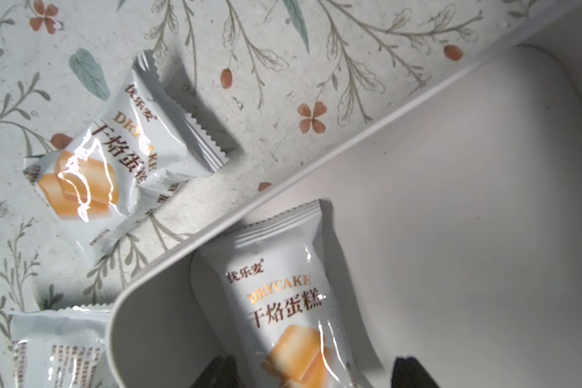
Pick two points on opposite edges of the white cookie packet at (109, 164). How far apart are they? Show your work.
Physical size ~ 6.9 cm
Edge pixels: (52, 209), (183, 108)
Apparent size = sqrt((183 - 52)**2 + (209 - 108)**2) = 165 px
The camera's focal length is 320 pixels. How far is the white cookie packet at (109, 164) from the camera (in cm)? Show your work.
Depth = focal length * physical size / apparent size = 320 * 6.9 / 165 = 13.4 cm
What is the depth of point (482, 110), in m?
0.137
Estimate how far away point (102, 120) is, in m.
0.129
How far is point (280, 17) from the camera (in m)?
0.142
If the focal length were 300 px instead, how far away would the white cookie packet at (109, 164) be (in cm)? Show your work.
Depth = focal length * physical size / apparent size = 300 * 6.9 / 165 = 12.5 cm
